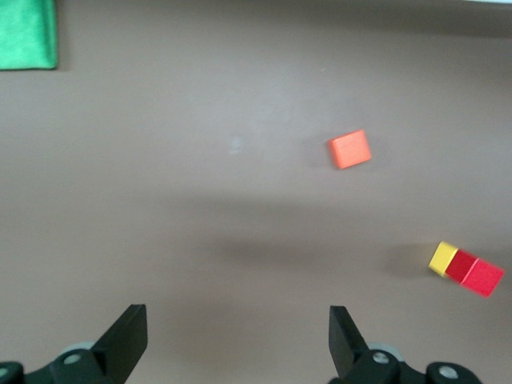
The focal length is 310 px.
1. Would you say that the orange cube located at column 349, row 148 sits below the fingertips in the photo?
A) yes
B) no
B
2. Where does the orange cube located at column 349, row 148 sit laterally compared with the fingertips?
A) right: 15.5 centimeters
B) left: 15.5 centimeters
A
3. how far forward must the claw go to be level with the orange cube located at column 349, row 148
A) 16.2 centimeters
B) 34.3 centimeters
B
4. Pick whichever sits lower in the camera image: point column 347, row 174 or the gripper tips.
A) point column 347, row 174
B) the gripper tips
B
